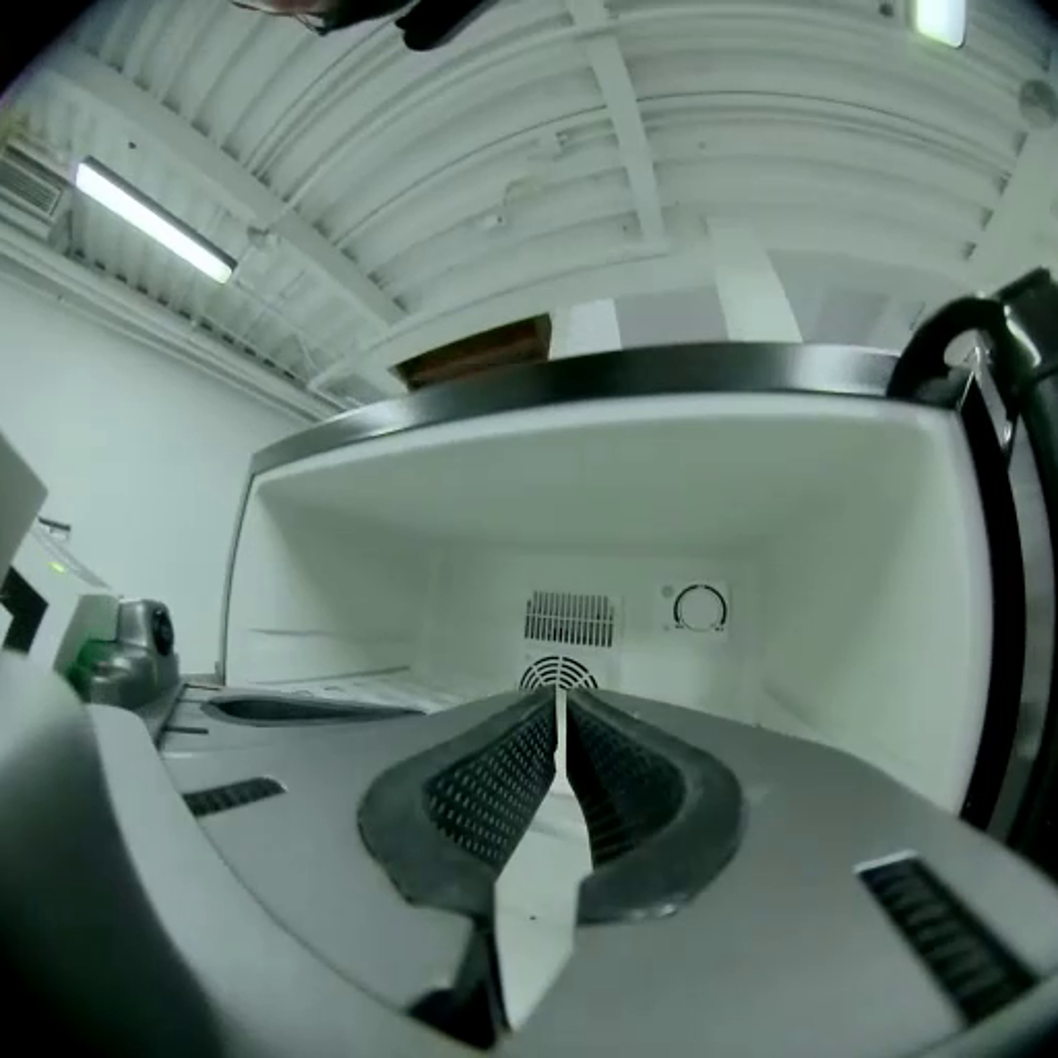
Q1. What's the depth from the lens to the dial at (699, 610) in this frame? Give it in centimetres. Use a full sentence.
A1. The dial at (699, 610) sits 29.8 cm from the camera.

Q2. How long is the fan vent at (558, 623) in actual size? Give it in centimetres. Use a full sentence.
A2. Based on the photo, the length of the fan vent at (558, 623) is estimated at 10.2 cm.

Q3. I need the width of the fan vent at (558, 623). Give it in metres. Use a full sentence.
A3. To fit around the fan vent at (558, 623), the fingers should spread 0.058 m.

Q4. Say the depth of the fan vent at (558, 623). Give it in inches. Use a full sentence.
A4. In camera coordinates, the fan vent at (558, 623) has a depth of 13.5 in.

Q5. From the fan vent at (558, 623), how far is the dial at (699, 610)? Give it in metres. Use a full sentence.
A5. The dial at (699, 610) lies at a distance from the fan vent at (558, 623) of about 0.152 m.

